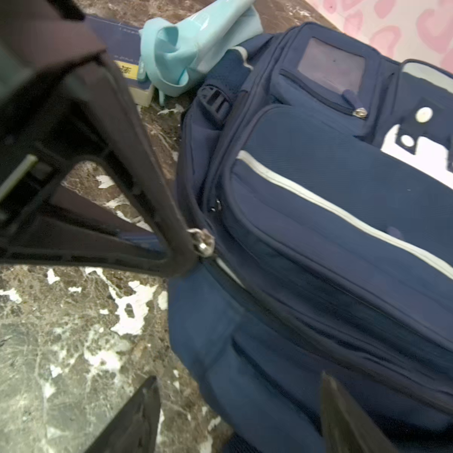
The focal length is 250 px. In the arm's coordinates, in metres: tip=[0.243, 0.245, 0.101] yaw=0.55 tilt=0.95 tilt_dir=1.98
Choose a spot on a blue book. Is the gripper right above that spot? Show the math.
Blue book: at (119, 35)
Going straight down, the gripper lands at: (222, 370)
Gap right in the picture ≈ -0.127 m
Gap up in the picture ≈ 0.350 m
Picture right, in the arm's axes = (cos(yaw), sin(yaw)) = (cos(0.55), sin(0.55)) = (0.853, 0.523)
Picture up, in the arm's axes = (-sin(yaw), cos(yaw)) = (-0.523, 0.853)
Move = gap right * picture right + gap up * picture up = -0.127 * (0.853, 0.523) + 0.350 * (-0.523, 0.853) = (-0.291, 0.232) m
New position = tip + move = (0.243, 0.245) + (-0.291, 0.232) = (-0.048, 0.477) m
Length of the move = sqrt((-0.291)^2 + 0.232^2) = 0.372 m
Lined up (within 0.02 m)? 0.372 >= 0.02, so no
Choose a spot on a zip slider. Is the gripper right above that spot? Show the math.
Zip slider: at (350, 96)
Going straight down, the gripper lands at: (222, 370)
Gap right in the picture ≈ 0.141 m
Gap up in the picture ≈ 0.248 m
Picture right, in the arm's axes = (cos(yaw), sin(yaw)) = (cos(0.55), sin(0.55)) = (0.853, 0.523)
Picture up, in the arm's axes = (-sin(yaw), cos(yaw)) = (-0.523, 0.853)
Move = gap right * picture right + gap up * picture up = 0.141 * (0.853, 0.523) + 0.248 * (-0.523, 0.853) = (-0.009, 0.285) m
New position = tip + move = (0.243, 0.245) + (-0.009, 0.285) = (0.234, 0.530) m
Length of the move = sqrt((-0.009)^2 + 0.285^2) = 0.285 m
Lined up (within 0.02 m)? 0.285 >= 0.02, so no
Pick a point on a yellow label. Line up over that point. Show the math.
Yellow label: at (131, 71)
Going straight down, the gripper lands at: (222, 370)
Gap right in the picture ≈ -0.098 m
Gap up in the picture ≈ 0.277 m
Picture right, in the arm's axes = (cos(yaw), sin(yaw)) = (cos(0.55), sin(0.55)) = (0.853, 0.523)
Picture up, in the arm's axes = (-sin(yaw), cos(yaw)) = (-0.523, 0.853)
Move = gap right * picture right + gap up * picture up = -0.098 * (0.853, 0.523) + 0.277 * (-0.523, 0.853) = (-0.228, 0.185) m
New position = tip + move = (0.243, 0.245) + (-0.228, 0.185) = (0.015, 0.430) m
Length of the move = sqrt((-0.228)^2 + 0.185^2) = 0.294 m
Lined up to begin with (within 0.02 m)? 0.294 >= 0.02, so no
